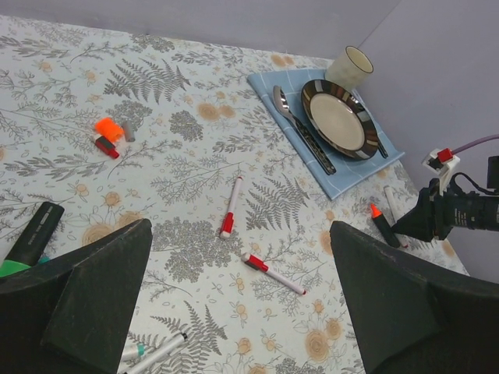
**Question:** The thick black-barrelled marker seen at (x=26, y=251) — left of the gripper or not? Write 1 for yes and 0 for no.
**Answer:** 1

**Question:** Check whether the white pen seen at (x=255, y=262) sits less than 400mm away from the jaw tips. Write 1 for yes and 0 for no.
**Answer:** 1

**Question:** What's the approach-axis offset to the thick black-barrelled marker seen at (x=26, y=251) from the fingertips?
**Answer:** about 66mm

